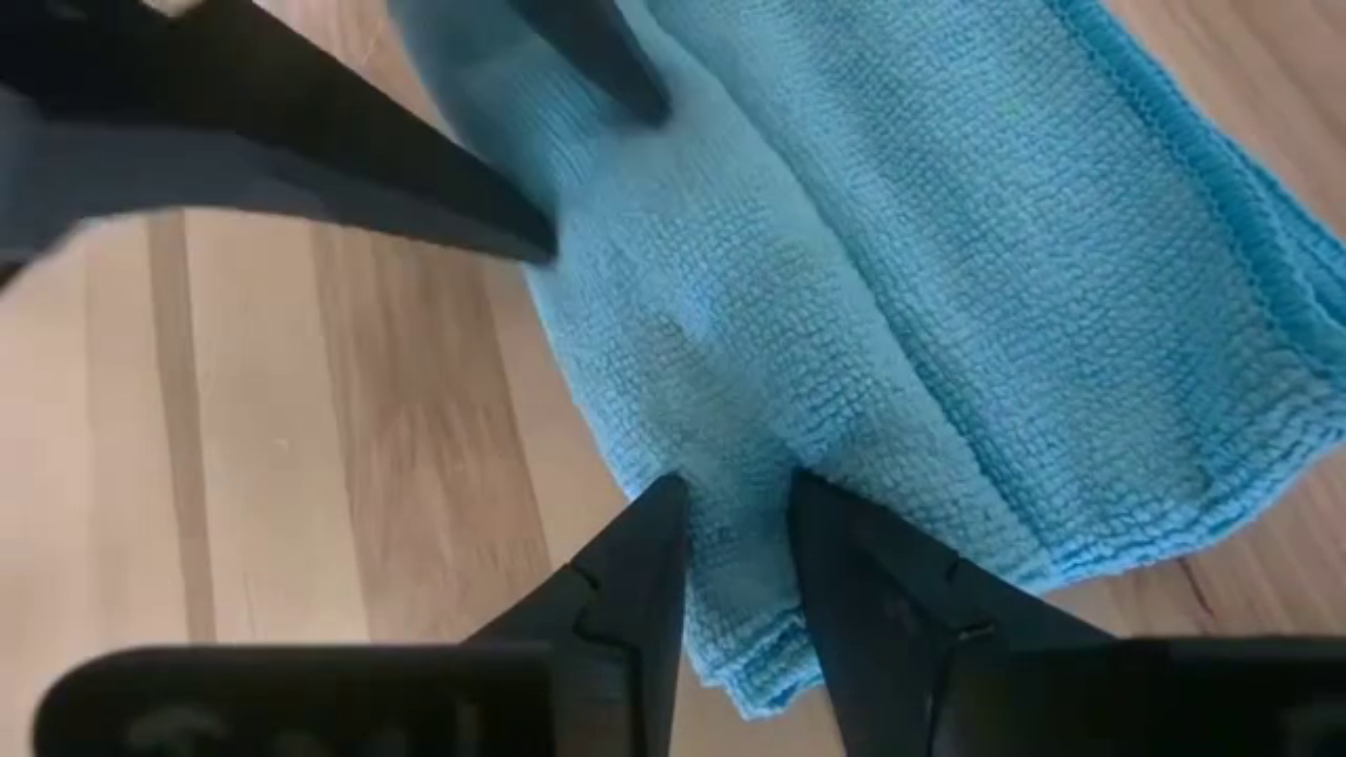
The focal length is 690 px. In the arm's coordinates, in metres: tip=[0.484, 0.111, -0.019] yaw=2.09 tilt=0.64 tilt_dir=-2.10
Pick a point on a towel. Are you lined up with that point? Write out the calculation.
Towel: pixel (726, 453)
Where the gripper would land if lowered vertically: (740, 498)
Error right in the picture ≈ -0.002 m
Error up in the picture ≈ 0.008 m
Picture right, in the arm's axes = (cos(yaw), sin(yaw)) = (cos(2.09), sin(2.09)) = (-0.496, 0.868)
Picture up, in the arm's axes = (-sin(yaw), cos(yaw)) = (-0.868, -0.496)
Move = error right · picture right + error up · picture up = -0.002 · (-0.496, 0.868) + 0.008 · (-0.868, -0.496) = (-0.006, -0.006) m
Goal = tip + move = (0.484, 0.111) + (-0.006, -0.006) = (0.478, 0.105) m
Distance to move = √((-0.006)² + (-0.006)²) = 0.008 m
Lined up (within 0.02 m)? 0.008 < 0.02, so yes
